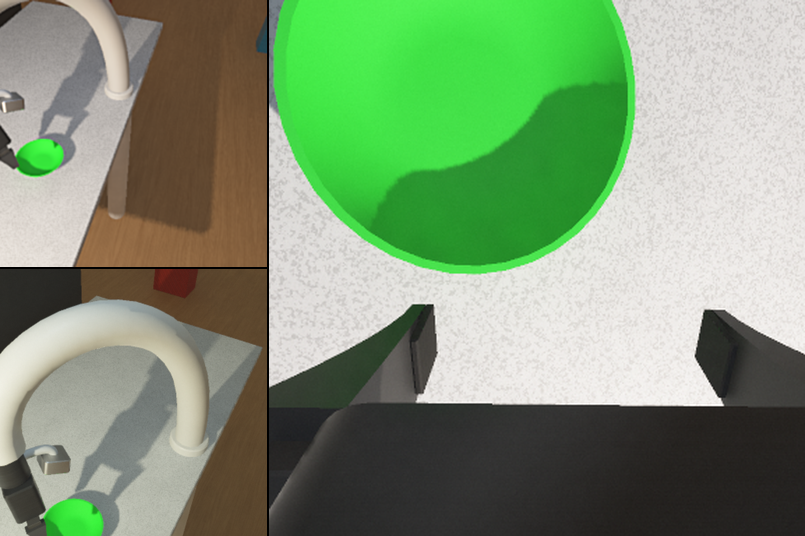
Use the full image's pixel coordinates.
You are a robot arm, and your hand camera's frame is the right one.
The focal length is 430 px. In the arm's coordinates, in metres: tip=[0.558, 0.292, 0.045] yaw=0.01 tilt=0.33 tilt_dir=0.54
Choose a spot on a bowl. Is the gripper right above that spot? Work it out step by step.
Bowl: at (458, 120)
Going straight down, the gripper lands at: (500, 262)
Offset right in the picture ≈ -0.016 m
Offset up in the picture ≈ 0.055 m
Picture right, in the arm's axes = (cos(yaw), sin(yaw)) = (cos(0.01), sin(0.01)) = (1.000, 0.010)
Picture up, in the arm's axes = (-sin(yaw), cos(yaw)) = (-0.010, 1.000)
Move = offset right × picture right + offset up × picture up = -0.016 × (1.000, 0.010) + 0.055 × (-0.010, 1.000) = (-0.017, 0.055) m
Target = tip + move = (0.558, 0.292) + (-0.017, 0.055) = (0.541, 0.347) m
Length of the move = √((-0.017)² + 0.055²) = 0.058 m
Lined up (within 0.02 m)? 0.058 ≥ 0.02, so no
